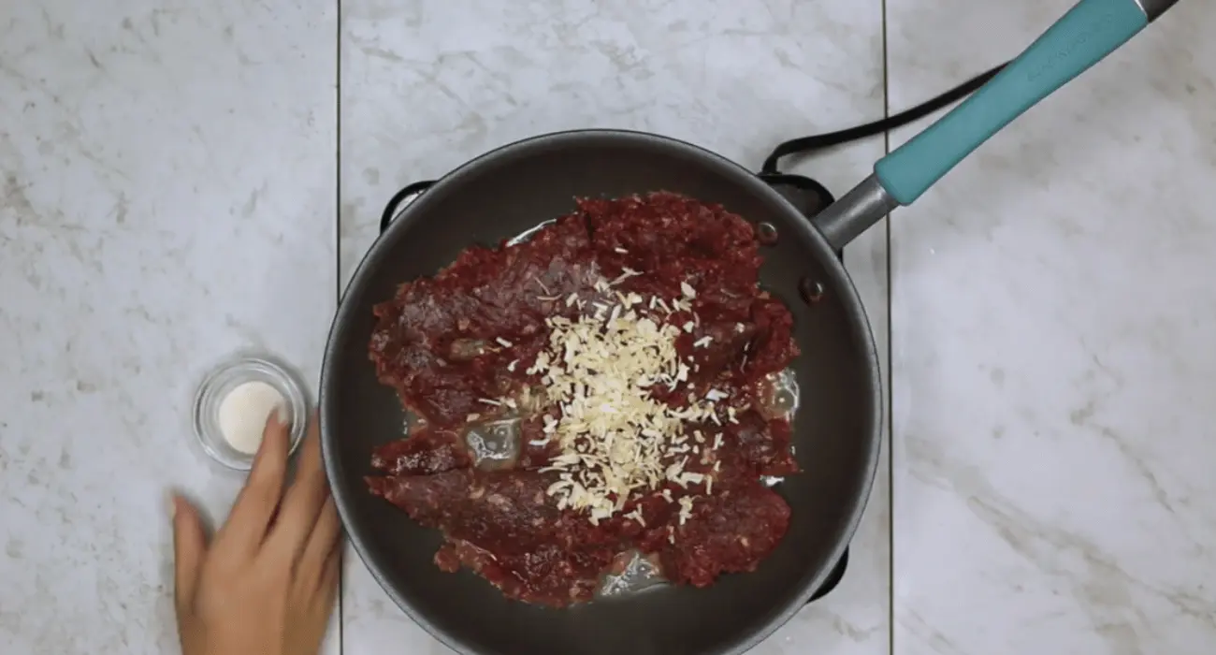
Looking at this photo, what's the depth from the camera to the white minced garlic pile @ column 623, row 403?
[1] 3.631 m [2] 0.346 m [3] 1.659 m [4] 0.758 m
[4]
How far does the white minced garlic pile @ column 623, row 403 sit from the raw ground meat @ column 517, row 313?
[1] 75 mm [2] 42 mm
[1]
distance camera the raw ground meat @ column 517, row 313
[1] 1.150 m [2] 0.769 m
[2]
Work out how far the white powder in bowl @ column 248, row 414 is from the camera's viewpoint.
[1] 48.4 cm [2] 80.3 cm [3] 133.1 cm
[2]
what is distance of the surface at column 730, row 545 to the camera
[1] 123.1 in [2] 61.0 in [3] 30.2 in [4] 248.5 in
[3]
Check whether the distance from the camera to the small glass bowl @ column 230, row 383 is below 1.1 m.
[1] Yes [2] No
[1]
